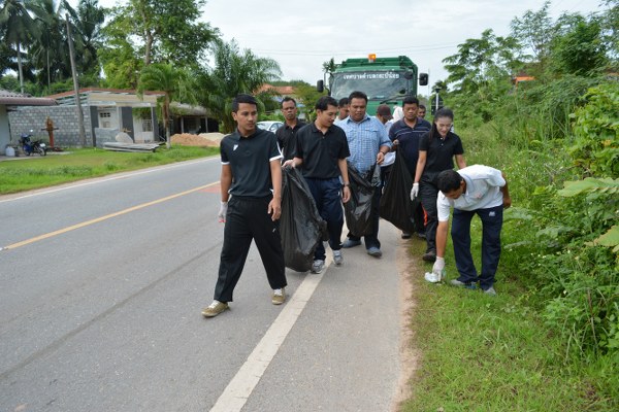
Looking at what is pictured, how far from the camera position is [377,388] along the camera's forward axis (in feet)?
10.1

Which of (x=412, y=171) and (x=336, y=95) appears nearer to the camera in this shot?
(x=412, y=171)

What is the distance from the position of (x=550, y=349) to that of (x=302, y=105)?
46044mm

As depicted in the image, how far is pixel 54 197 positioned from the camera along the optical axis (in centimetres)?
1073

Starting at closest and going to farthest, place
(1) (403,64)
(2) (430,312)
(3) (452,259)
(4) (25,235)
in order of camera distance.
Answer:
(2) (430,312) → (3) (452,259) → (4) (25,235) → (1) (403,64)

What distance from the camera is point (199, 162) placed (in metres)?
20.2

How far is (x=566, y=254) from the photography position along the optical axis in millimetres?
3912

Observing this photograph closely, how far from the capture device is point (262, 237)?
4.38 meters

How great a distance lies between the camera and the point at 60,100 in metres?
29.0

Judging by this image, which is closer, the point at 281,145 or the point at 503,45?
the point at 281,145

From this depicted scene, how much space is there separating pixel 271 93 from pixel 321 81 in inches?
924

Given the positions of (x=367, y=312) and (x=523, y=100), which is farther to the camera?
(x=523, y=100)

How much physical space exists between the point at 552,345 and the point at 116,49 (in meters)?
45.7

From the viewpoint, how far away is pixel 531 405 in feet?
8.87

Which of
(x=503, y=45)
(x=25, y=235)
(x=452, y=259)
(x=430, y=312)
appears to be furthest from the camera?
(x=503, y=45)

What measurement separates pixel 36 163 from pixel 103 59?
2891 cm

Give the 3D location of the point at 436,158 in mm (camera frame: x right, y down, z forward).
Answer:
(1414, -532, 5500)

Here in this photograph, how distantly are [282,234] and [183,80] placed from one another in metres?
23.0

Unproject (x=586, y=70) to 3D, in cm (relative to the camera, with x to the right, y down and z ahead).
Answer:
(612, -300, 1095)

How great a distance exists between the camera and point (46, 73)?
181ft

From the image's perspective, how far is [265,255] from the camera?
448 cm

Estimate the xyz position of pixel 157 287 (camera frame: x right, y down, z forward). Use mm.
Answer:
(-1529, 824, 4980)

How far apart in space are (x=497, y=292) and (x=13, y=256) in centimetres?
558
